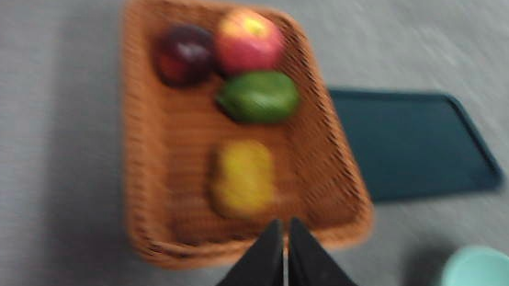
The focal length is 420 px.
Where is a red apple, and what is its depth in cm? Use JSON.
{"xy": [249, 40], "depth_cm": 41.9}
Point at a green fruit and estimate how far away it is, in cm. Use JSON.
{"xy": [259, 96], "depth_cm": 40.2}
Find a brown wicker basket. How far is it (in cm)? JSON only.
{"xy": [174, 126], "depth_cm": 40.3}
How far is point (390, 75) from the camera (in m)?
0.60
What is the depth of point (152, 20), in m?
0.43
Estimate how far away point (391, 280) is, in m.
0.40
